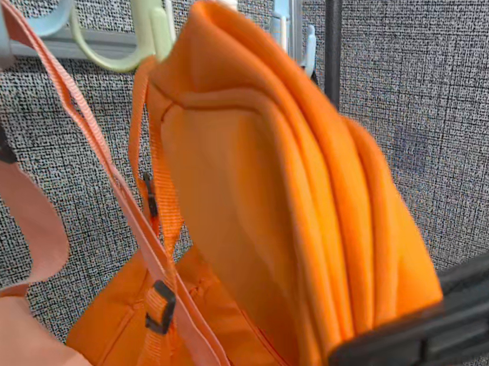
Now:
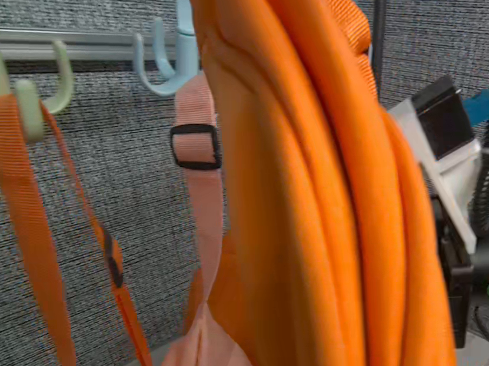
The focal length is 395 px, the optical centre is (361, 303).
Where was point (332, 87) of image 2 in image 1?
moved
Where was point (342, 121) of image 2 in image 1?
moved
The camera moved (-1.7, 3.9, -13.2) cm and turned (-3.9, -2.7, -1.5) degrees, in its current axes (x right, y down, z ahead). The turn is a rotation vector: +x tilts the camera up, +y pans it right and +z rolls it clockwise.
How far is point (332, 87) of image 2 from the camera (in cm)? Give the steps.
Same point in image 1: it moved, so can't triangulate
Depth by eye ≈ 6.5 cm
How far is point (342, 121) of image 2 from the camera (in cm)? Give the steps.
Same point in image 1: it moved, so can't triangulate
Depth by eye ≈ 6.5 cm
